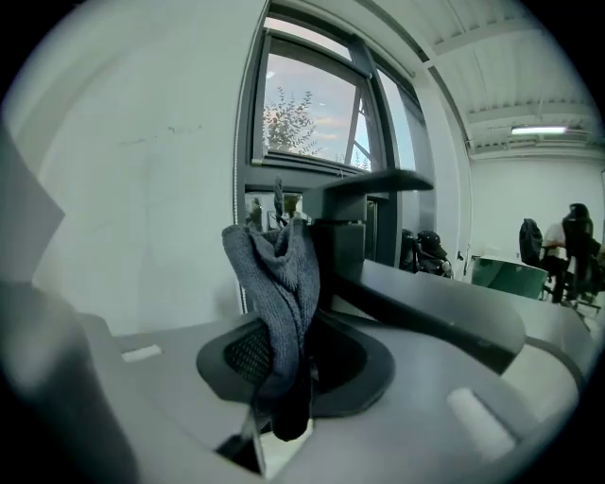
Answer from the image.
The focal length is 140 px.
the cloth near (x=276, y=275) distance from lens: 0.083 m
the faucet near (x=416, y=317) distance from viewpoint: 0.048 m
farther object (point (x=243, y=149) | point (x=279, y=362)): point (x=243, y=149)
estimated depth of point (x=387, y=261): 0.765 m
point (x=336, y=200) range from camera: 0.099 m
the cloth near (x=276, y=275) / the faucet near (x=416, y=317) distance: 0.075 m
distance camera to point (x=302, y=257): 0.092 m
